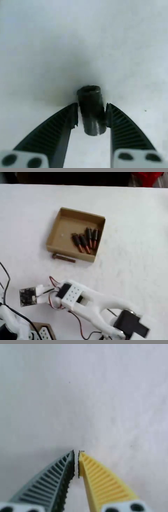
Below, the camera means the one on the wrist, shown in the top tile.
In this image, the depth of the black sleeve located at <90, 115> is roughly 4.9 inches.
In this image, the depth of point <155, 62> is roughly 6.1 inches.
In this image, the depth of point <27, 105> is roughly 5.4 inches.
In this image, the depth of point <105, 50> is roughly 5.5 inches.
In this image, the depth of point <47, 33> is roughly 5.0 inches.
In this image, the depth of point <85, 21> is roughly 5.2 inches.
